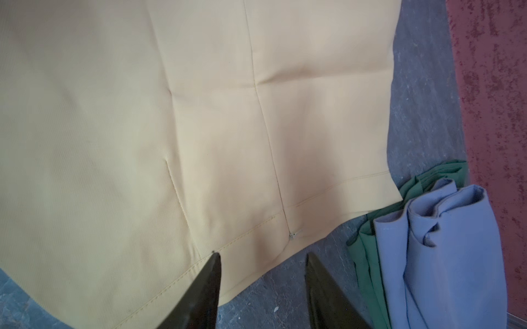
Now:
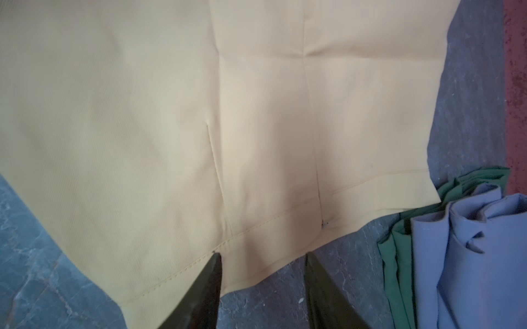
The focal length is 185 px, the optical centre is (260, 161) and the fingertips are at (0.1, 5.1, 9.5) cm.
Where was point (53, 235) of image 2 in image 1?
[20, 284]
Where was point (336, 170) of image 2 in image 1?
[298, 184]
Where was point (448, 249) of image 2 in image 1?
[409, 245]
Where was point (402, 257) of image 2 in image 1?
[370, 256]
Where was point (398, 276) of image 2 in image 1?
[370, 273]
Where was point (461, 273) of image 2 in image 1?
[420, 267]
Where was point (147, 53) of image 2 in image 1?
[101, 103]
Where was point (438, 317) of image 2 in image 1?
[407, 310]
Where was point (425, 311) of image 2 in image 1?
[394, 305]
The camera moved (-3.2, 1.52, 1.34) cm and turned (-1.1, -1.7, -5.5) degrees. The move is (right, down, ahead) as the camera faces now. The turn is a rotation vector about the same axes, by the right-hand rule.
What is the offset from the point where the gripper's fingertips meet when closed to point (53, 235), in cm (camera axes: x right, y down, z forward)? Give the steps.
In image 1: (20, 284)
Lens distortion: small
Without the rotation = (20, 284) rotated by (1.1, 1.7, 5.5) degrees = (27, 252)
Disparity in x = 27 - 53 = -26 px
Pixels from centre = 27 - 260 = -233 px
Depth = (focal length * move right - pixels from centre * move ahead) / disparity = (185 * (-3.2) - (-233) * 1.34) / (-26) = (-592 - (-312.22)) / (-26) = -279.78 / (-26) = 10.8 cm
Right of the camera ~ -12.1 cm
Down from the camera ~ 4.1 cm
Offset = (right, down, depth) - fingertips = (-12.1, 4.1, 10.8) - (0.1, 5.1, 9.5) = (-12.2, -1.0, 1.3) cm
If I closed now, would that point be between the fingertips? no
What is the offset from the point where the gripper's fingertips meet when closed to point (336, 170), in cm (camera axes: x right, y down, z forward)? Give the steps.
In image 1: (298, 184)
Lens distortion: small
Without the rotation = (298, 184) rotated by (1.1, 1.7, 5.5) degrees = (301, 184)
Disparity in x = 301 - 336 = -35 px
Pixels from centre = 301 - 260 = 41 px
Depth = (focal length * move right - pixels from centre * move ahead) / disparity = (185 * (-3.2) - 41 * 1.34) / (-35) = (-592 - 54.94) / (-35) = -646.94 / (-35) = 18.5 cm
Right of the camera = (x - centre x) * depth / focal length = (336 - 260) * 18.5 / 185 = 7.6 cm
Down from the camera = (y - centre y) * depth / focal length = (170 - 161) * 18.5 / 185 = 0.9 cm
Offset = (right, down, depth) - fingertips = (7.6, 0.9, 18.5) - (0.1, 5.1, 9.5) = (7.5, -4.2, 9.0) cm
If I closed now, would that point be between the fingertips? no
